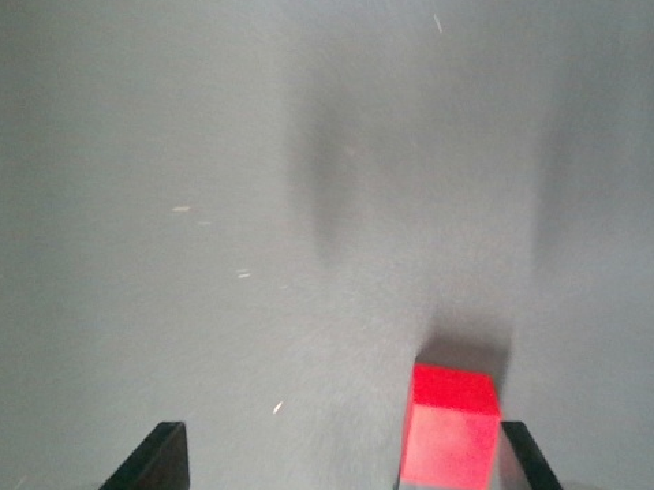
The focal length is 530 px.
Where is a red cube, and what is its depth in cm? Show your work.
Position in the image: (452, 412)
Endpoints: (442, 487), (460, 370)
Span in the image = √((460 - 442)² + (487 - 370)²) = 118 px
Physical span ≈ 4.8 cm
Depth = focal length · physical span / span in the image = 530 · 4.8 / 118 = 21.6 cm
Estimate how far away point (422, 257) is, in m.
0.22
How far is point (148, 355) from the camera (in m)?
0.25
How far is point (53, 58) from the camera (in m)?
0.23
